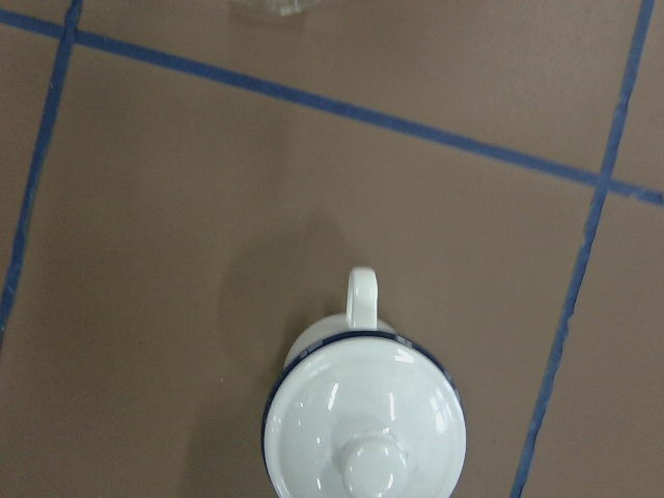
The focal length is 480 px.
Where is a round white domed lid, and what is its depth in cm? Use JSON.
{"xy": [363, 422], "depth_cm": 23.4}
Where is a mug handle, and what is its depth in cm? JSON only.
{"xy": [363, 284], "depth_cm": 28.0}
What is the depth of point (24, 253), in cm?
33.7
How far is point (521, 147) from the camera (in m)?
0.353
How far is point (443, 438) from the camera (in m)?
0.239
